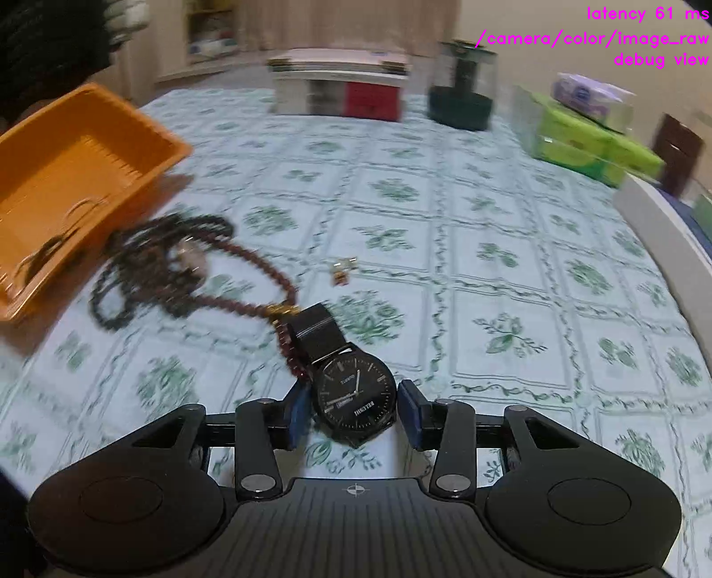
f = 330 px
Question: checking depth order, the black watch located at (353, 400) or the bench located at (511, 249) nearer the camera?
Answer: the black watch

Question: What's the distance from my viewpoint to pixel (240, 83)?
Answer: about 69.0 centimeters

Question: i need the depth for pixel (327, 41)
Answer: about 156.3 centimeters

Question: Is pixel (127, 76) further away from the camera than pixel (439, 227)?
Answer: yes

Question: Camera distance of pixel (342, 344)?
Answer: about 14.4 centimeters

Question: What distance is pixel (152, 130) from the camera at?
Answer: about 28.3 centimeters

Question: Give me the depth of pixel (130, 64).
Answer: about 99.7 centimeters

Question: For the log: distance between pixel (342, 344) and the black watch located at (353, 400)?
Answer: about 2.7 centimeters

